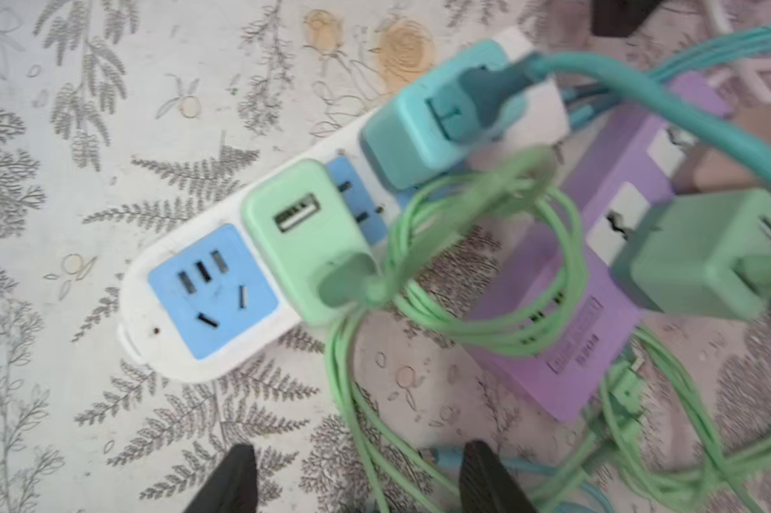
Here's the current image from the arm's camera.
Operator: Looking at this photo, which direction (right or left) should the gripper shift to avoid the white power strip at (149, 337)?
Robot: Right
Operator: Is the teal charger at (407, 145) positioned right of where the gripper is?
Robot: Yes
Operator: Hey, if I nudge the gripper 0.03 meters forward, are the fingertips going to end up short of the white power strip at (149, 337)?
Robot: Yes
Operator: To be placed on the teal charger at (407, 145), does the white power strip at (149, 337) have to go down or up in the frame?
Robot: Up
